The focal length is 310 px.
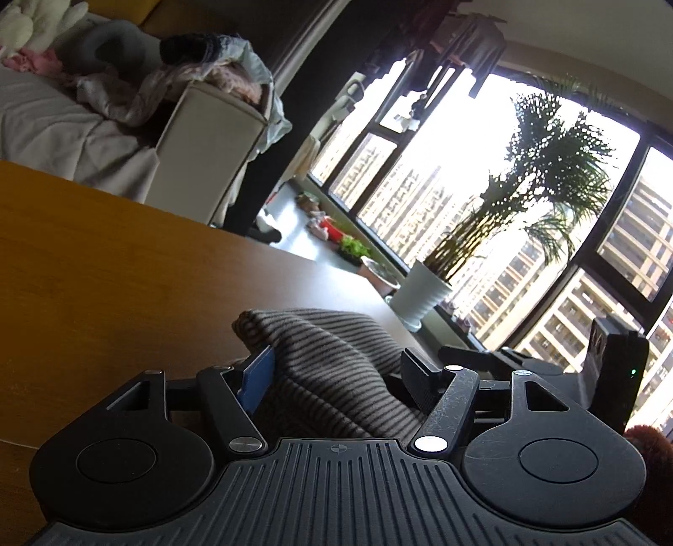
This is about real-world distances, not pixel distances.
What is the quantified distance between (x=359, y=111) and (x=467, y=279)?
266.8 centimetres

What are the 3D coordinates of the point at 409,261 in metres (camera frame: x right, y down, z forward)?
(0.632, -0.140, 2.674)

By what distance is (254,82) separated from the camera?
2.372 ft

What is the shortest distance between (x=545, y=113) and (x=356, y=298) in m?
2.112

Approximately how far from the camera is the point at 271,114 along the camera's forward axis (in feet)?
3.006

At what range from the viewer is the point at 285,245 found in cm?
204.9

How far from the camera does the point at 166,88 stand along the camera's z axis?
0.605 meters

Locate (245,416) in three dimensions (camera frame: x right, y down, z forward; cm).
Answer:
(-2.3, 3.6, 7.3)

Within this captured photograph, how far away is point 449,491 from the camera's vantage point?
1.79 inches

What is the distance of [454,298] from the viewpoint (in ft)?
7.258

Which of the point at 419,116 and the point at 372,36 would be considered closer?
the point at 372,36

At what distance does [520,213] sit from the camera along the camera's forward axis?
176.1 centimetres

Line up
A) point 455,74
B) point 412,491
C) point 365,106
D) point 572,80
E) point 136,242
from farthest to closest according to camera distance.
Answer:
point 365,106 → point 455,74 → point 572,80 → point 136,242 → point 412,491

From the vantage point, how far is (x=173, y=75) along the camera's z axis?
592mm

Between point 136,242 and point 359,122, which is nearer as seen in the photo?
point 136,242

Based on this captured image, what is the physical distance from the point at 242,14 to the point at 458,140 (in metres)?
2.081

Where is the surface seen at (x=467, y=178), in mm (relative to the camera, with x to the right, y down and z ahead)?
(1077, -814, 2356)

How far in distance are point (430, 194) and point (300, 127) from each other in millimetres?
1667

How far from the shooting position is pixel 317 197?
3581 millimetres

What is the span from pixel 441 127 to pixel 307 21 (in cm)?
209.3

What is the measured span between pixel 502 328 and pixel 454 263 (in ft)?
1.857

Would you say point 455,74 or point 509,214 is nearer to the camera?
point 509,214

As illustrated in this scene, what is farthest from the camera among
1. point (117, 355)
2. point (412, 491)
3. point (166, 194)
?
point (166, 194)
